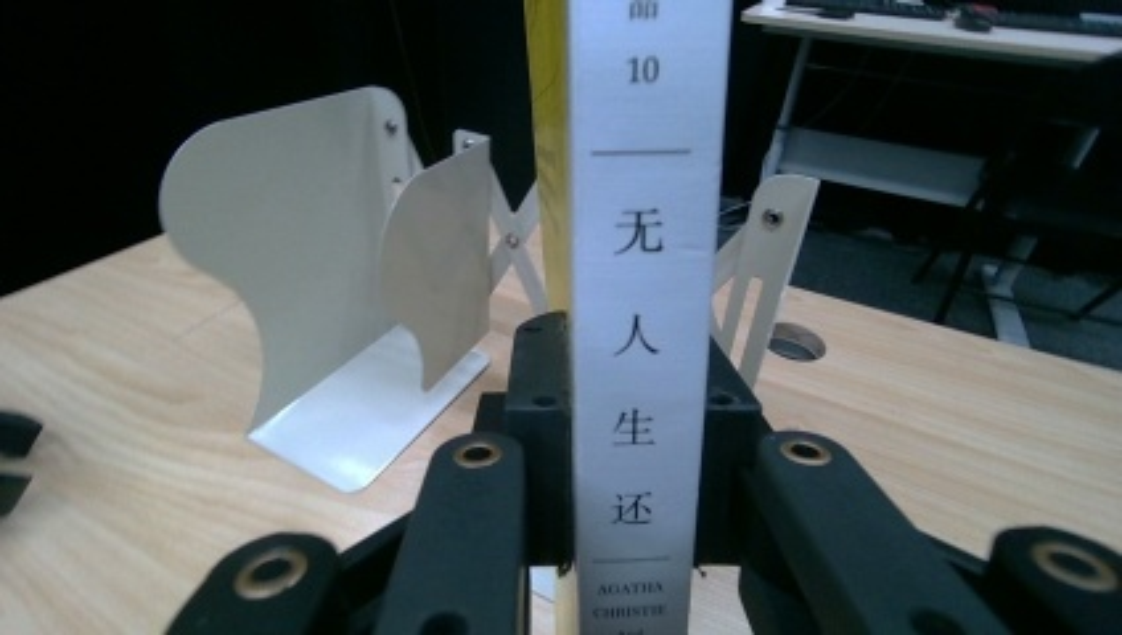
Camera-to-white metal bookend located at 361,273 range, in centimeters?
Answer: 38.3
